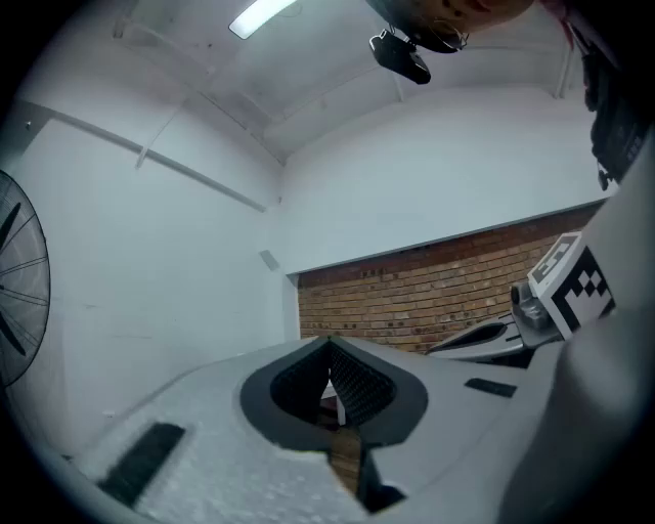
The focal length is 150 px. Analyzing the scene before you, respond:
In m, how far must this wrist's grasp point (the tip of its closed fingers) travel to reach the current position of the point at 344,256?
1.120

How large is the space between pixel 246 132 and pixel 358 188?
62.94 inches

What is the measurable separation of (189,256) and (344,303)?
1.271m

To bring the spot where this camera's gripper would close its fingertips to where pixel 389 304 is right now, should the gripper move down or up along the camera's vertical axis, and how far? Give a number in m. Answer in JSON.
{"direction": "down", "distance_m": 0.274}

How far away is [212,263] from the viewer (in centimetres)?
105.1

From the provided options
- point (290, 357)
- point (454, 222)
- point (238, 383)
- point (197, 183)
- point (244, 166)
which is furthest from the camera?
point (244, 166)

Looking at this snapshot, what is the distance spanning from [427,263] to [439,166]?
2.549 ft

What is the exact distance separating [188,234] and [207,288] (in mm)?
424

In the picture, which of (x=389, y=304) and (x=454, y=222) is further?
(x=389, y=304)

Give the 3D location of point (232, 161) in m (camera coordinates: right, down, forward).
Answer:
(-0.951, -1.020, 1.264)

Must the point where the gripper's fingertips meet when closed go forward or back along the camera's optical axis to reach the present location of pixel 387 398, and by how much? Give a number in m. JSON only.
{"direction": "back", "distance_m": 0.061}

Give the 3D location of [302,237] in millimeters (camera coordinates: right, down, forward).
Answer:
(-236, -230, 1490)

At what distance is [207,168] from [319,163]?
116.7 centimetres

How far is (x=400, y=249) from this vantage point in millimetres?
1030

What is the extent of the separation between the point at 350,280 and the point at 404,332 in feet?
1.934

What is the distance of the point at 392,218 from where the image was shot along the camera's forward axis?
1068 millimetres

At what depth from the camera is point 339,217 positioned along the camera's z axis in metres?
1.313

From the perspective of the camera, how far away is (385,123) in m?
1.251

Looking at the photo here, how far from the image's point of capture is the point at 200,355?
31.16 inches

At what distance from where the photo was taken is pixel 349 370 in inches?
3.13

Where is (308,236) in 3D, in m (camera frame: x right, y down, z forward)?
(-0.171, -0.233, 1.449)

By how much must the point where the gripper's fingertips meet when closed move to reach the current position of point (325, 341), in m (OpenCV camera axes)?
(-0.008, 0.003, -0.009)

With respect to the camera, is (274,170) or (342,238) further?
(274,170)

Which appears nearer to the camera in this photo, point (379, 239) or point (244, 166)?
point (379, 239)

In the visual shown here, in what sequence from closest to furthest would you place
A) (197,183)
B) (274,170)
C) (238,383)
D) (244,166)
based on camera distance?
1. (238,383)
2. (197,183)
3. (244,166)
4. (274,170)

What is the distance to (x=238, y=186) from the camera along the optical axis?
1.306 m

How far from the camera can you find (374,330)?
111.1 centimetres
